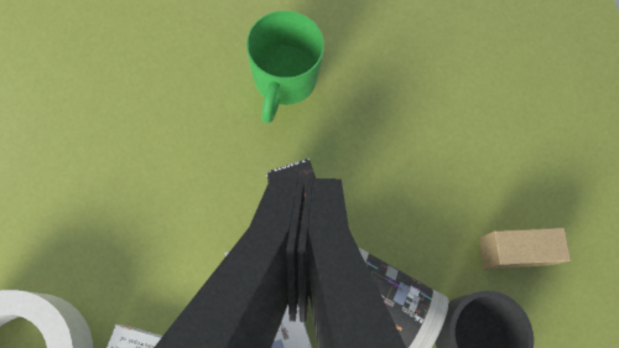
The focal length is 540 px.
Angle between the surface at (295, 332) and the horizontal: 0 degrees
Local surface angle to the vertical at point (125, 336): 89 degrees
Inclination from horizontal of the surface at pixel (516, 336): 89 degrees
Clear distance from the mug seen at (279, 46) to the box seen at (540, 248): 22.3 centimetres
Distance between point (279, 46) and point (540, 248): 32.8 centimetres
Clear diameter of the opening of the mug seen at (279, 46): 7.0 centimetres
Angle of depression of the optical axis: 75 degrees
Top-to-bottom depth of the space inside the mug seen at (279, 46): 6.3 centimetres
